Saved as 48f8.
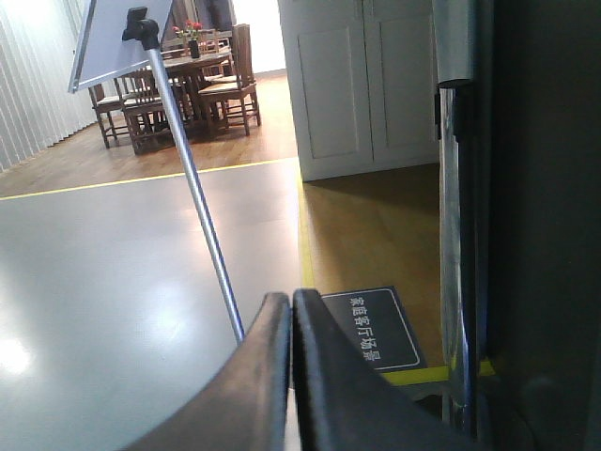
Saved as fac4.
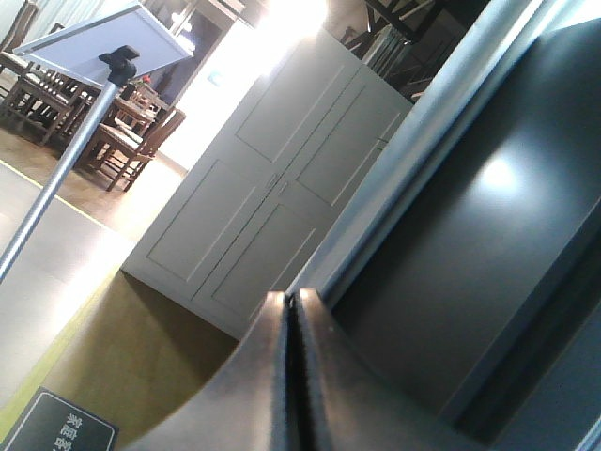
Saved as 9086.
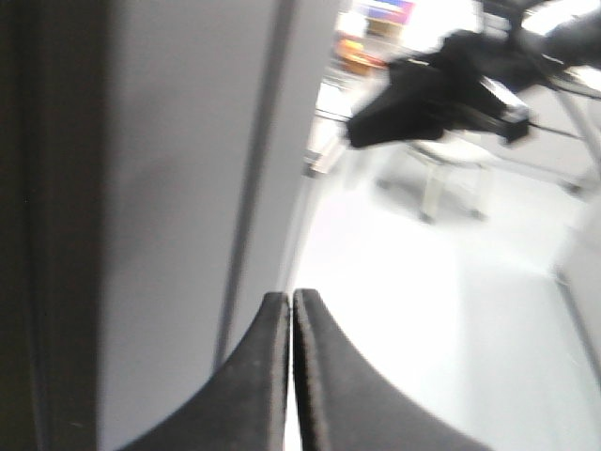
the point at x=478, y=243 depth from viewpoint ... 2.67m
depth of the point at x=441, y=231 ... 2.75m
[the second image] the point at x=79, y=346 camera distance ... 1.90m
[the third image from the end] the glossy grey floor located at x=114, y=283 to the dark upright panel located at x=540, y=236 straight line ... 1.93m
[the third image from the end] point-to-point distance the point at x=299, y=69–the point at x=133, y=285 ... 1.50m
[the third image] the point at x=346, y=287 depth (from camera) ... 2.04m
